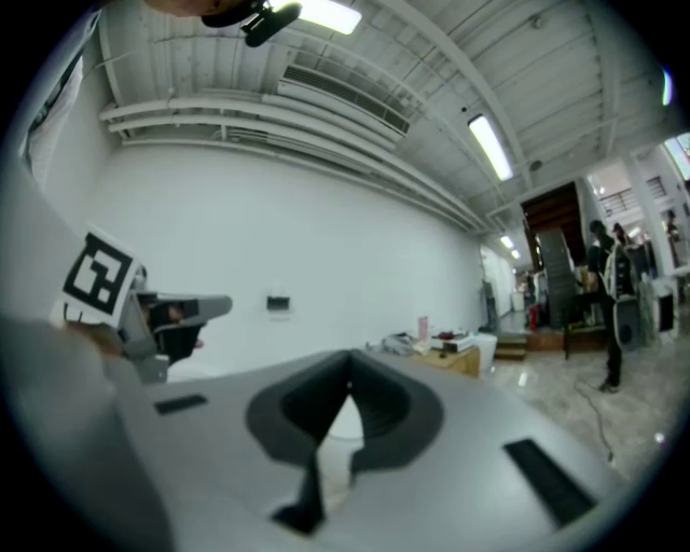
the surface at (444, 139) camera range (m)	1.5
the surface at (211, 348) camera range (m)	0.9
the surface at (203, 275) camera range (m)	1.0
the surface at (422, 133) camera range (m)	1.5
